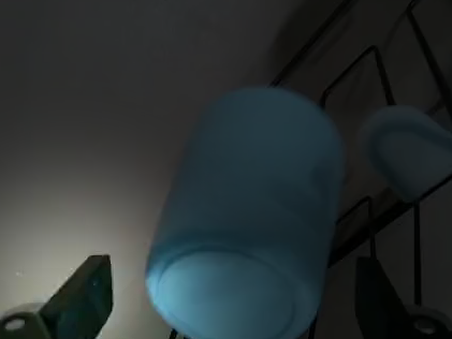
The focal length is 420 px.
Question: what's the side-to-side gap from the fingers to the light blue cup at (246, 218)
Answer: Right by 5 millimeters

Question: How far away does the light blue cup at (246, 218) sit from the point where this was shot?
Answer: 126 millimeters

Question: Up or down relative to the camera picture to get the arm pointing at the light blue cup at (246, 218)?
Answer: Up

